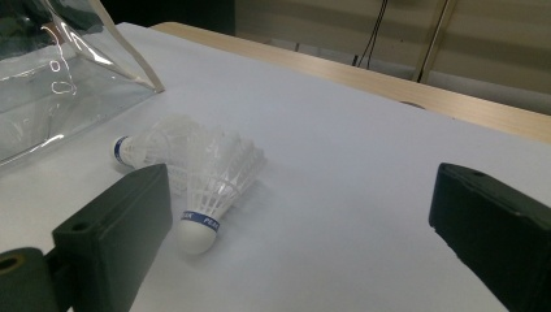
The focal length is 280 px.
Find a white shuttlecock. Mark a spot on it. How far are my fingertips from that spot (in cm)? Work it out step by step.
Where the fingertips would meet: pixel (297, 172), depth: about 11.2 cm
White shuttlecock: pixel (226, 160), depth: about 19.1 cm
Ahead = object depth - fingertip depth = 19.1 - 11.2 = 7.9 cm
Right of the fingertips: about -4.2 cm
Down from the fingertips: about -0.3 cm
Straight-line distance = sqrt(ahead^2 + right^2 + down^2) = sqrt(7.9^2 + (-4.2)^2 + (-0.3)^2) = 9.0 cm
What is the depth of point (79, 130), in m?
0.294
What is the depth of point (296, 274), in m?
0.178
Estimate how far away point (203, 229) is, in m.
0.178
